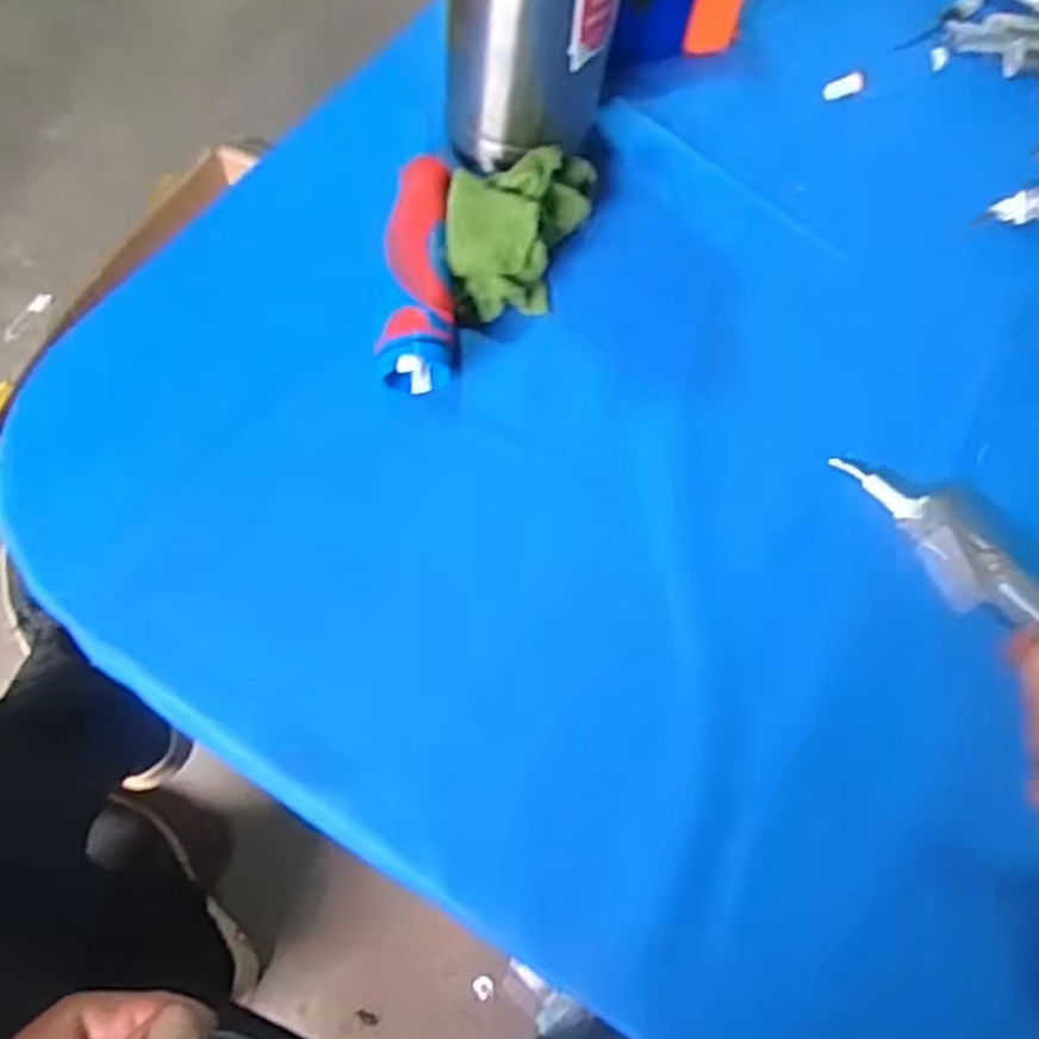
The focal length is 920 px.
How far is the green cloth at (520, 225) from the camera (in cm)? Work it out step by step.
Opposite edges: (537, 147), (537, 316)
Actual size across the view: about 8.4 cm
Size in the image = 316 - 147 = 169 px
Depth = focal length * actual size / size in the image = 920 * 8.4 / 169 = 45.7 cm
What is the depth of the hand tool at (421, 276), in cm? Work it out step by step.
Opposite edges: (417, 157), (415, 395)
Actual size across the view: about 11.4 cm
Size in the image = sqrt((417 - 415)^2 + (395 - 157)^2) = 238 px
Depth = focal length * actual size / size in the image = 920 * 11.4 / 238 = 44.1 cm
